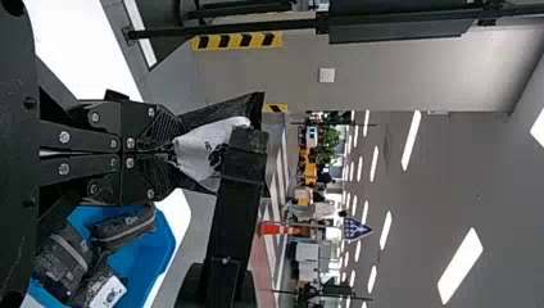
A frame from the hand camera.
How far is pixel (366, 154) from where the picture was taken?
[A] 12.50 metres
[B] 7.58 metres
B
Say which is nearer to the lens: pixel (471, 18) or pixel (211, 148).
[A] pixel (211, 148)
[B] pixel (471, 18)
A
Tell me the distance between the camera and pixel (75, 86).
[A] 0.47 metres
[B] 0.31 metres
A
Pixel (498, 146) farther than pixel (123, 176) by?
[A] 1.09 metres
[B] 0.24 metres
[C] 0.51 metres
[D] 2.34 metres
D
Between pixel (471, 18) and pixel (75, 86), what's the distance?
[A] 0.77 metres
[B] 1.66 metres
B
In the actual world, pixel (498, 146) is how far from pixel (249, 78)?
[A] 8.30 metres
[B] 2.35 metres
[C] 4.42 metres
[D] 1.25 metres
B
How much distance separates the camera from pixel (249, 78)?
[A] 4.40 metres
[B] 2.52 metres
B
